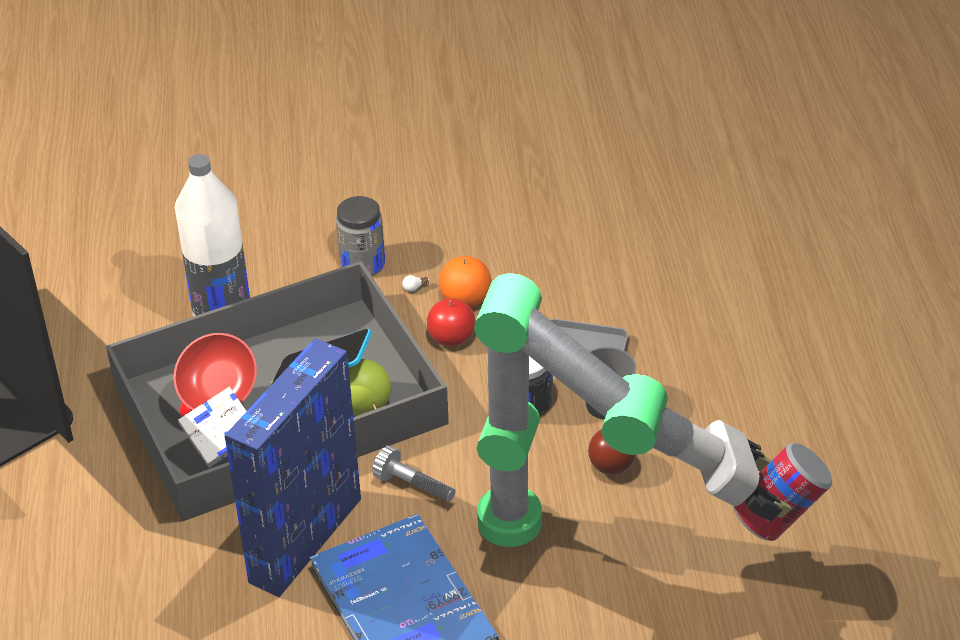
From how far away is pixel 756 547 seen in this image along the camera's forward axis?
2.53 m

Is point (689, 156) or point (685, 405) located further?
point (689, 156)

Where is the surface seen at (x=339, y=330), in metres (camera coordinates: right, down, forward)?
(-0.210, 0.016, 2.846)

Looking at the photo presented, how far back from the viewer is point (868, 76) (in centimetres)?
329.2

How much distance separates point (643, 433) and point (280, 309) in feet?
2.56

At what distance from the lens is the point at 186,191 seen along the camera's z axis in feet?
8.78

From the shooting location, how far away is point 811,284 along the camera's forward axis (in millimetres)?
2904

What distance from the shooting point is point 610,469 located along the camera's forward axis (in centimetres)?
259.1

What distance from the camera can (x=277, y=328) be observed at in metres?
2.85

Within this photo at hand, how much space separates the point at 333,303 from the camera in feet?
9.42

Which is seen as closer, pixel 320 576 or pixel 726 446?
pixel 726 446

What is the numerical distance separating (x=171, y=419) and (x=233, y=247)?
262mm

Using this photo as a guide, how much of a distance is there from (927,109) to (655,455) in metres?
0.94

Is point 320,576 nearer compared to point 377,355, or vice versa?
point 320,576

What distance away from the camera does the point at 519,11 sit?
11.349 ft

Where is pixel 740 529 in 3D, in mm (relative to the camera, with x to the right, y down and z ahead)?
(350, 281, 2550)

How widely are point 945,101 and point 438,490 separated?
1.23 metres
